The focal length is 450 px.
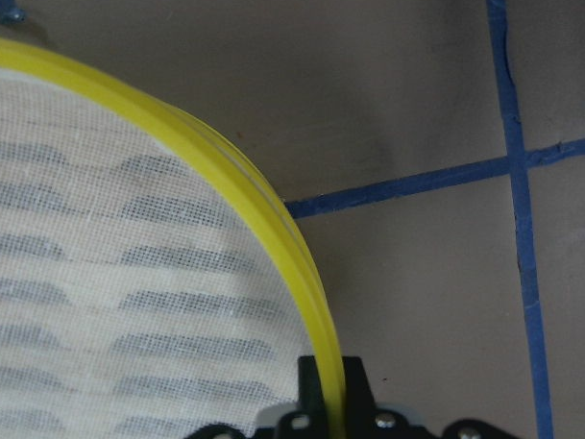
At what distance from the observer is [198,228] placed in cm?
14.8

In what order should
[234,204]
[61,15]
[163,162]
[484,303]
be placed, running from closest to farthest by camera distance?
[234,204], [163,162], [61,15], [484,303]

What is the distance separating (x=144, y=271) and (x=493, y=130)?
194 millimetres

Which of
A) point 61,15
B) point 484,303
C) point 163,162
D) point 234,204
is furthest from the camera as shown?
point 484,303

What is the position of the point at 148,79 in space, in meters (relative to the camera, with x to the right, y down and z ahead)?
(-0.073, -0.071, 0.227)

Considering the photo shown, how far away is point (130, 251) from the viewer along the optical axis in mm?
151

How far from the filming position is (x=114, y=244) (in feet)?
0.495

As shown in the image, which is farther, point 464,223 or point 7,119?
point 464,223

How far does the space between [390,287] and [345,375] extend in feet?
0.389

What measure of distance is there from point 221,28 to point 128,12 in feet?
0.151

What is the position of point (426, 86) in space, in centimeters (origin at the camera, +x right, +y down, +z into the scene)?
(7.1, -7.0, 23.6)

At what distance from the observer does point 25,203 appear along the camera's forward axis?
14.7cm

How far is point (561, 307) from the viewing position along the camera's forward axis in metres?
0.261

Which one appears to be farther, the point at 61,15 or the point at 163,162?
the point at 61,15

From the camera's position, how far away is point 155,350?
0.519 feet

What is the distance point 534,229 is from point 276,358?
0.178m

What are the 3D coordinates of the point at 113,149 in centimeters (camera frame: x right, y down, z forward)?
(-5.6, -2.2, 14.1)

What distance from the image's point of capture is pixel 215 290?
0.153 metres

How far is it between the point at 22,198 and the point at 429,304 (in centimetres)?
20.7

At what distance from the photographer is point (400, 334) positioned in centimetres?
25.7

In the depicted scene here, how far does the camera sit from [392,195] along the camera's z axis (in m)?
0.244

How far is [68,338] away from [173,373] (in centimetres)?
3.9
